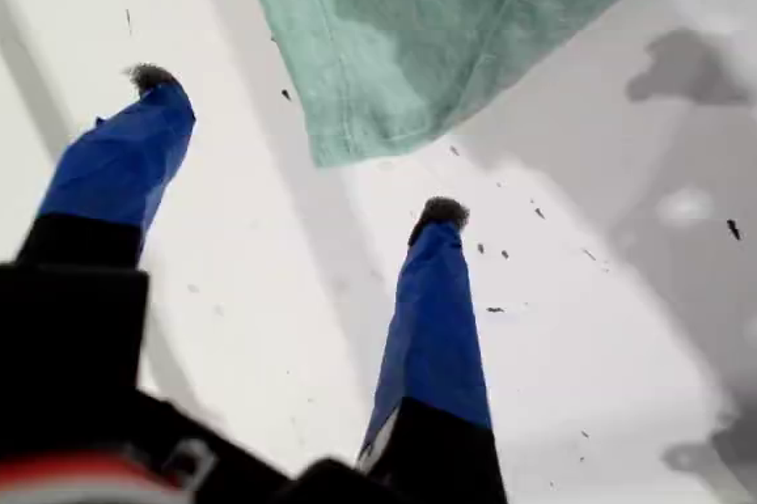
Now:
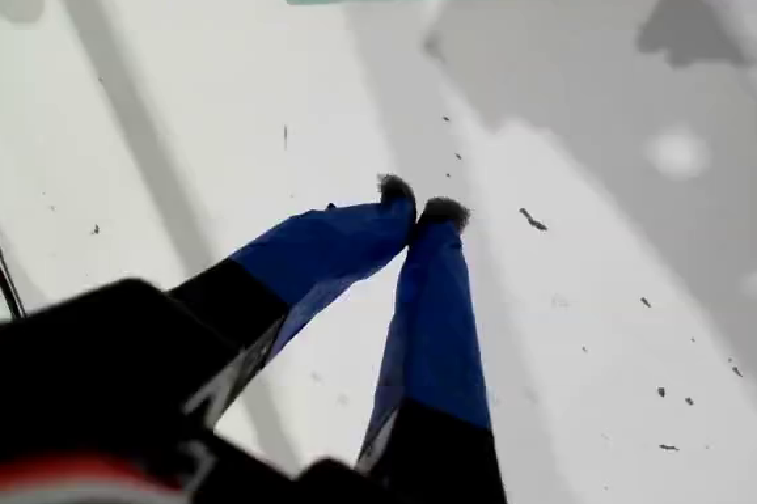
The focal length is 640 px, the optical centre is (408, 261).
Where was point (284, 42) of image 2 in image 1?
out of view
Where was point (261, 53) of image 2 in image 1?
out of view
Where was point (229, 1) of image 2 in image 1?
out of view
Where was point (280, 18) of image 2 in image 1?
out of view
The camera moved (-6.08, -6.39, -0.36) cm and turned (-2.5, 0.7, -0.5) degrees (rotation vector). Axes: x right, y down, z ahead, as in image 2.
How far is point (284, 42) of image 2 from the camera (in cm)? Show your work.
In image 1: out of view, so can't triangulate
Estimated depth ~ 23.8 cm
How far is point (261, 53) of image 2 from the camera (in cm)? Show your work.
In image 1: out of view, so can't triangulate
Estimated depth ~ 24.8 cm
